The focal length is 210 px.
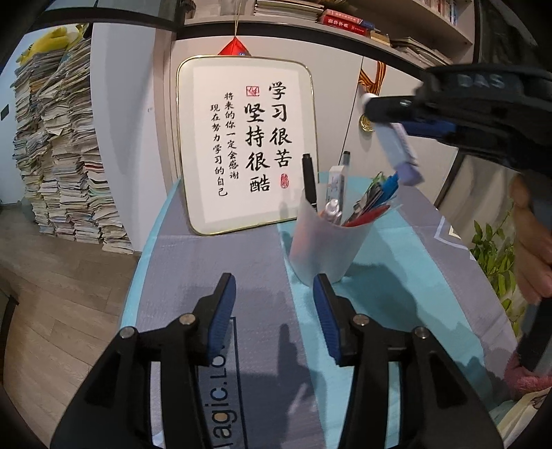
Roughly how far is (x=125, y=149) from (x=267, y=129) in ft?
1.617

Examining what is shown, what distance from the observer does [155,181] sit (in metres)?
0.562

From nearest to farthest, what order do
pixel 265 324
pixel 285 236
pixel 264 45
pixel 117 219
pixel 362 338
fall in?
pixel 362 338, pixel 265 324, pixel 285 236, pixel 264 45, pixel 117 219

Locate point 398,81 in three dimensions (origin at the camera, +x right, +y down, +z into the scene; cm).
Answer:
(37.1, -43.9, 45.4)

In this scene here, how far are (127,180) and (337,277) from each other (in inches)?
26.11

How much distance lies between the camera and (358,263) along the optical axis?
266 mm

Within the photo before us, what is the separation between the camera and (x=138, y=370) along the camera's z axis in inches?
1.98

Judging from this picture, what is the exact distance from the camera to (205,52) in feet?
1.266

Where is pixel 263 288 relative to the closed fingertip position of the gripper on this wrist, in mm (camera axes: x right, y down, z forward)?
(-15, 34, 93)

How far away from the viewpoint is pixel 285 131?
272 mm

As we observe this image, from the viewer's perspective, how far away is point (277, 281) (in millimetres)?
233

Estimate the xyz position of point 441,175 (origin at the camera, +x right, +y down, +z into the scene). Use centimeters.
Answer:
(69.8, -21.4, 68.5)

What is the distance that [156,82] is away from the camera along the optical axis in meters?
0.384

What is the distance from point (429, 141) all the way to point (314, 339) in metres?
0.781

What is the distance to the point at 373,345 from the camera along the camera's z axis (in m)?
0.059

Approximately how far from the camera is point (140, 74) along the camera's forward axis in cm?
34.3

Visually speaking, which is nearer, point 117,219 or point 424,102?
point 424,102

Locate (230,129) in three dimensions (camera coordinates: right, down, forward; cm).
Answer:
(-5.9, -12.1, 24.3)

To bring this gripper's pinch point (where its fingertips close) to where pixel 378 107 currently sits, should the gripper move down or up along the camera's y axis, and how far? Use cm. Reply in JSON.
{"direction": "up", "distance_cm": 11.4}

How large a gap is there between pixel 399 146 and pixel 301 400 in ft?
0.690

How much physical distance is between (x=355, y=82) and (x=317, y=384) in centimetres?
66.0

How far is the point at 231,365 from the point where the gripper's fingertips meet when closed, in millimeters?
101

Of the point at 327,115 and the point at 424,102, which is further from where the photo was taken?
the point at 327,115

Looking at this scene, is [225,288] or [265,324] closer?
[225,288]

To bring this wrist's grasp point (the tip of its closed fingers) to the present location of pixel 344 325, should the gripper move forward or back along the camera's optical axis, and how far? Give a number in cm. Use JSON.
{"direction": "back", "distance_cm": 5.8}

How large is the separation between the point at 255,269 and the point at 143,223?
0.630 m

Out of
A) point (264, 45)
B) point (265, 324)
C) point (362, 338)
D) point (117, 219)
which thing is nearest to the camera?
point (362, 338)
